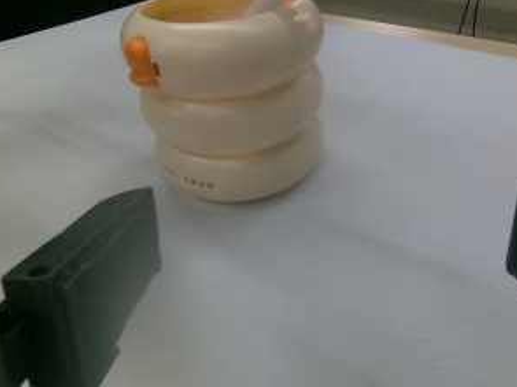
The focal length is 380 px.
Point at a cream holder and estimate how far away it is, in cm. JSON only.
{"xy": [226, 74], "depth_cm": 16.5}
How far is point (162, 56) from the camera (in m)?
0.162
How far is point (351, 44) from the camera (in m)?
0.402
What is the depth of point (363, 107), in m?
0.298
